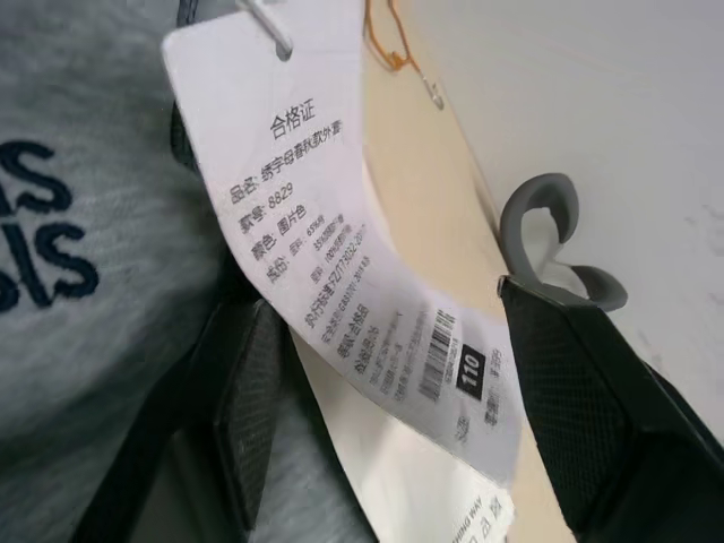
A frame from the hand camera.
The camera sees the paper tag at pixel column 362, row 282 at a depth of 0.12 m.
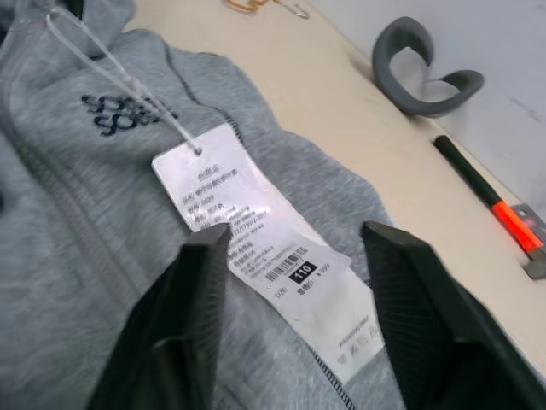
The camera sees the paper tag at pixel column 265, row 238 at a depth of 0.17 m.
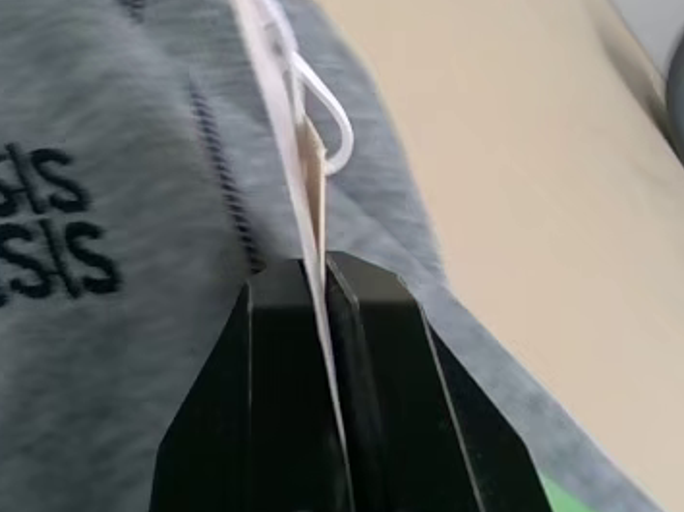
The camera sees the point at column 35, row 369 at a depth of 0.10 m.
